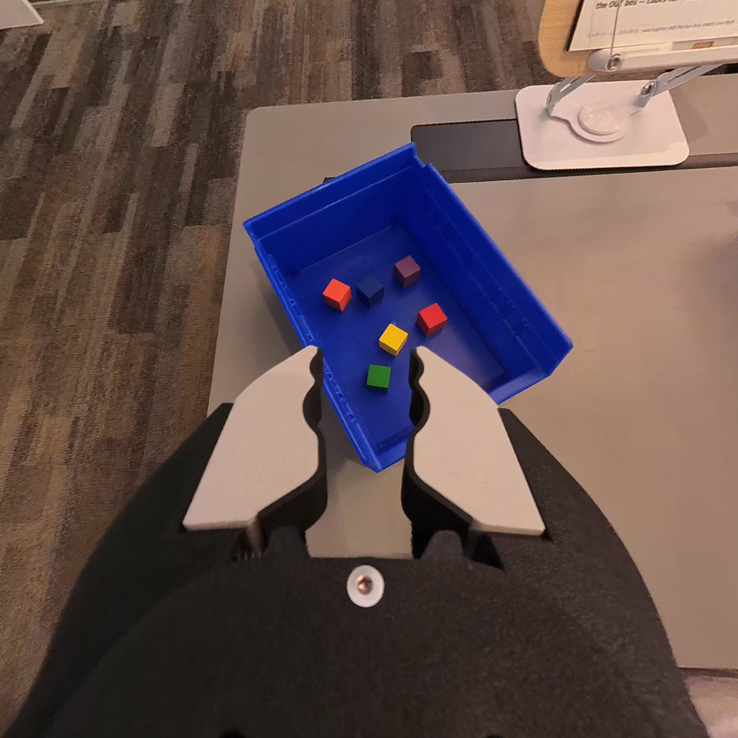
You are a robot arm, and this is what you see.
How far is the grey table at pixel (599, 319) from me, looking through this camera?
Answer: 38.4 centimeters
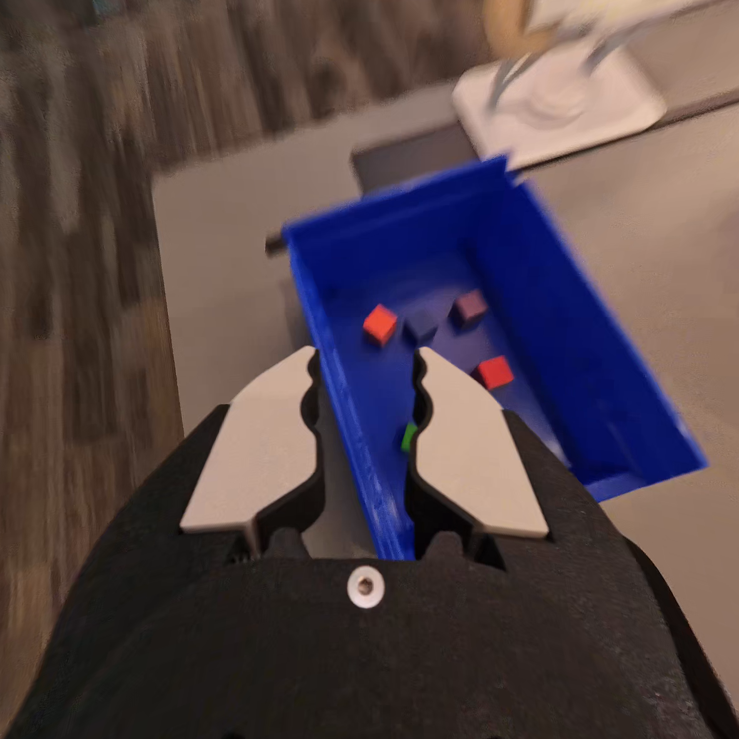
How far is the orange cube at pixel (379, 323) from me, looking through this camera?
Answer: 31.7 centimeters
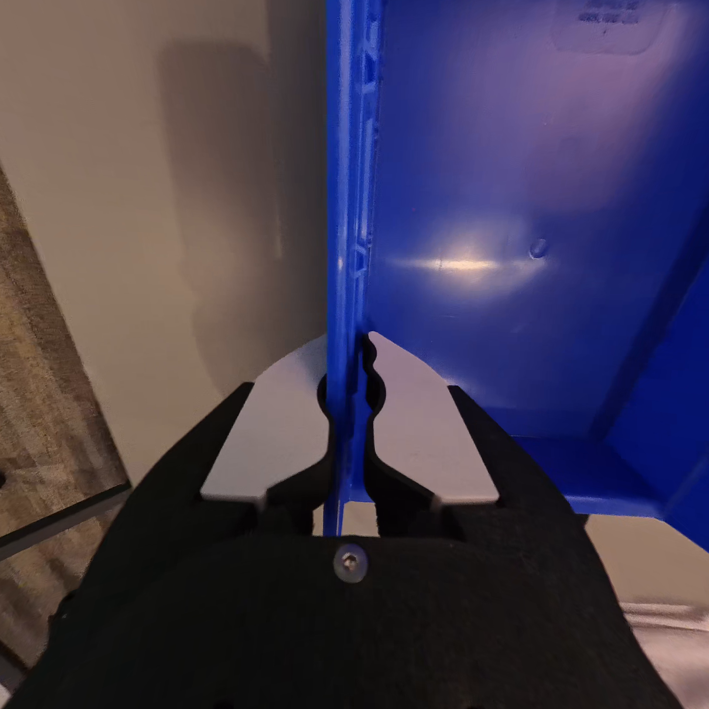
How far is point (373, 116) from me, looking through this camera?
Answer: 12.6 centimeters
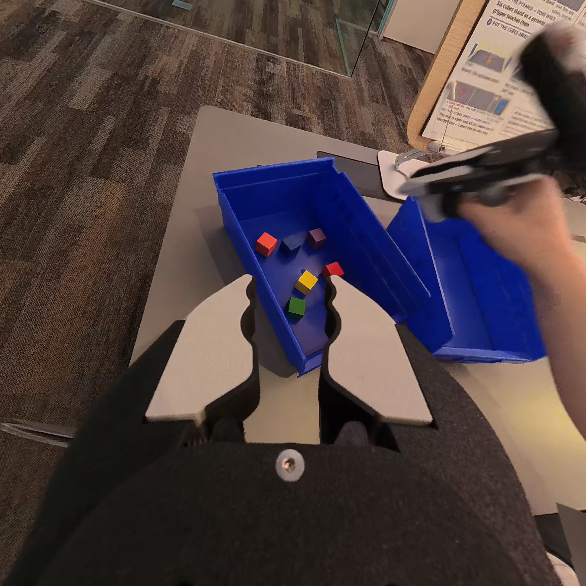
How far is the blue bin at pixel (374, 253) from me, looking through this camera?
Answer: 40.5 centimeters
